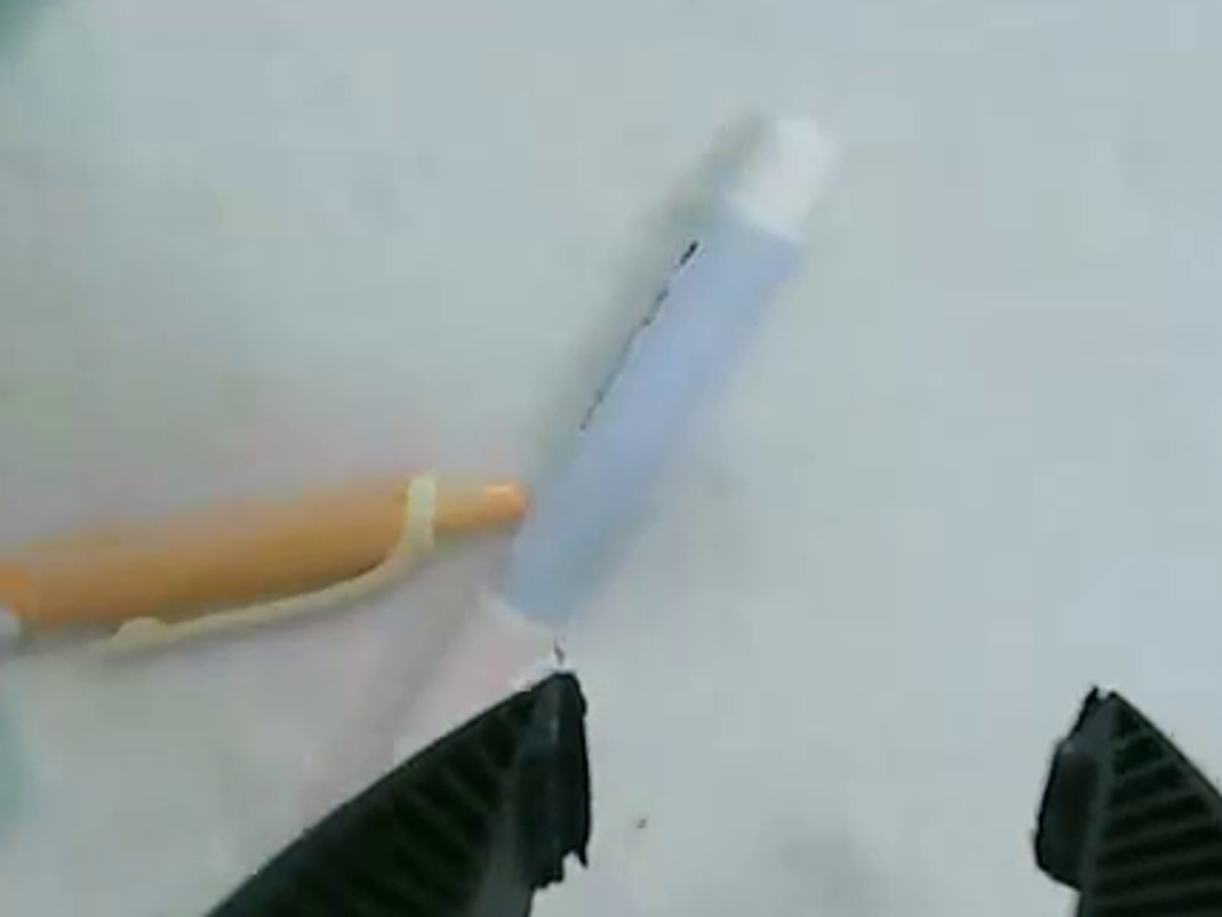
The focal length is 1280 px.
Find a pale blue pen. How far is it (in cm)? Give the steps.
Position in the image: (589, 509)
Endpoints: (584, 427), (660, 472)
Size in the image = sqrt((660 - 584)^2 + (472 - 427)^2) = 88 px
True size ≈ 1.3 cm
Depth = focal length * true size / size in the image = 1280 * 1.3 / 88 = 18.9 cm
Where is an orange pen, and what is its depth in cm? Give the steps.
Position in the image: (258, 555)
Endpoints: (129, 527), (146, 628)
Size in the image = sqrt((146 - 129)^2 + (628 - 527)^2) = 102 px
True size ≈ 1.5 cm
Depth = focal length * true size / size in the image = 1280 * 1.5 / 102 = 18.8 cm
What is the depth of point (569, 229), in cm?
18.8
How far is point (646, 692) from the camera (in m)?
0.197
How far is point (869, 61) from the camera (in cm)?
18.6
